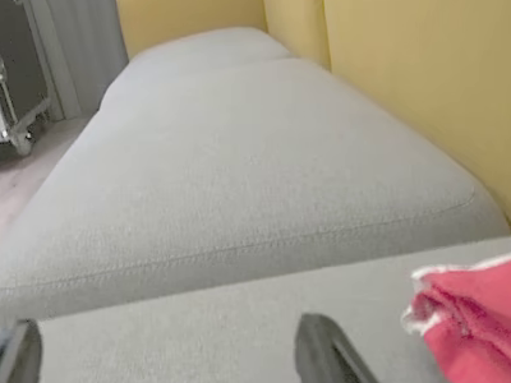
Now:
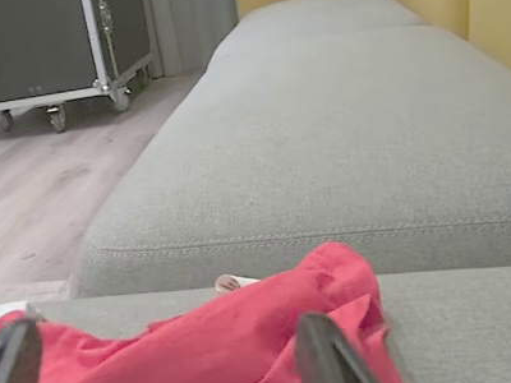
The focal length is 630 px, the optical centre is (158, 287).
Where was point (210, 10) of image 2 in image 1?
[102, 53]
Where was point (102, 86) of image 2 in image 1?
[2, 132]
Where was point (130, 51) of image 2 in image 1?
[27, 97]
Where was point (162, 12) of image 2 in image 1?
[56, 57]
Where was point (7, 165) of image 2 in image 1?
out of view
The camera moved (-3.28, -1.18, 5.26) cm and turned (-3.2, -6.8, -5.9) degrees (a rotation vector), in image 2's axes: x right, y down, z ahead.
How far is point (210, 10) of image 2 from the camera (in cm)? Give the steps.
Same point in image 1: (102, 53)
Lens distortion: small
With the camera's turn undone = (102, 53) rotated by (3.2, 6.8, 5.9) degrees = (203, 12)
Disparity in x = 203 - 210 = -7 px, too small to triangulate
Depth ≈ 334.4 cm
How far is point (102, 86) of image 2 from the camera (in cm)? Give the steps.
Same point in image 1: (2, 132)
Lens distortion: small
With the camera's turn undone = (2, 132) rotated by (3.2, 6.8, 5.9) degrees = (96, 86)
Disparity in x = 96 - 102 = -6 px, too small to triangulate
Depth ≈ 254.4 cm
